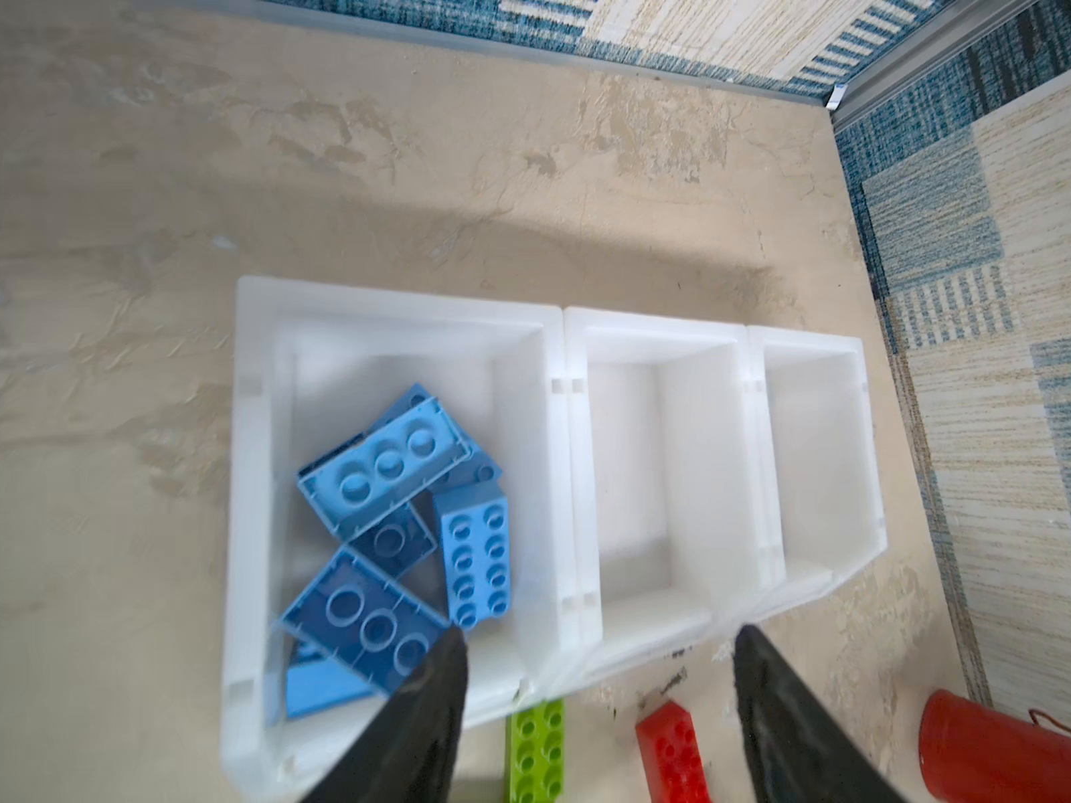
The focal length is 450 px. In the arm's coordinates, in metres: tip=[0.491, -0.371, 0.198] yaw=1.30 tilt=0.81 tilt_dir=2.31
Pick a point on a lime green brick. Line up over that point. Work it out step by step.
Lime green brick: at (533, 729)
Spot straight below the gripper: (452, 558)
Gap right in the picture ≈ 0.055 m
Gap up in the picture ≈ -0.091 m
Picture right, in the arm's axes = (cos(yaw), sin(yaw)) = (cos(1.30), sin(1.30)) = (0.267, 0.964)
Picture up, in the arm's axes = (-sin(yaw), cos(yaw)) = (-0.964, 0.267)
Move = gap right * picture right + gap up * picture up = 0.055 * (0.267, 0.964) + (-0.091) * (-0.964, 0.267) = (0.102, 0.029) m
New position = tip + move = (0.491, -0.371) + (0.102, 0.029) = (0.593, -0.342) m
Distance to move = sqrt(0.102^2 + 0.029^2) = 0.106 m
Lined up before the move (within 0.02 m)? 0.106 >= 0.02, so no
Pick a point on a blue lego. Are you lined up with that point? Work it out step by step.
Blue lego: at (324, 684)
Spot straight below the gripper: (452, 558)
Gap right in the picture ≈ -0.046 m
Gap up in the picture ≈ -0.043 m
Picture right, in the arm's axes = (cos(yaw), sin(yaw)) = (cos(1.30), sin(1.30)) = (0.267, 0.964)
Picture up, in the arm's axes = (-sin(yaw), cos(yaw)) = (-0.964, 0.267)
Move = gap right * picture right + gap up * picture up = -0.046 * (0.267, 0.964) + (-0.043) * (-0.964, 0.267) = (0.029, -0.056) m
New position = tip + move = (0.491, -0.371) + (0.029, -0.056) = (0.520, -0.427) m
Distance to move = sqrt(0.029^2 + (-0.056)^2) = 0.063 m
Lined up (within 0.02 m)? 0.063 >= 0.02, so no
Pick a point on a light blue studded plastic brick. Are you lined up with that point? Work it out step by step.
Light blue studded plastic brick: at (368, 478)
Spot straight below the gripper: (452, 558)
Gap right in the picture ≈ -0.037 m
Gap up in the picture ≈ 0.034 m
Picture right, in the arm's axes = (cos(yaw), sin(yaw)) = (cos(1.30), sin(1.30)) = (0.267, 0.964)
Picture up, in the arm's axes = (-sin(yaw), cos(yaw)) = (-0.964, 0.267)
Move = gap right * picture right + gap up * picture up = -0.037 * (0.267, 0.964) + 0.034 * (-0.964, 0.267) = (-0.043, -0.027) m
New position = tip + move = (0.491, -0.371) + (-0.043, -0.027) = (0.448, -0.398) m
Distance to move = sqrt((-0.043)^2 + (-0.027)^2) = 0.051 m
Lined up (within 0.02 m)? 0.051 >= 0.02, so no
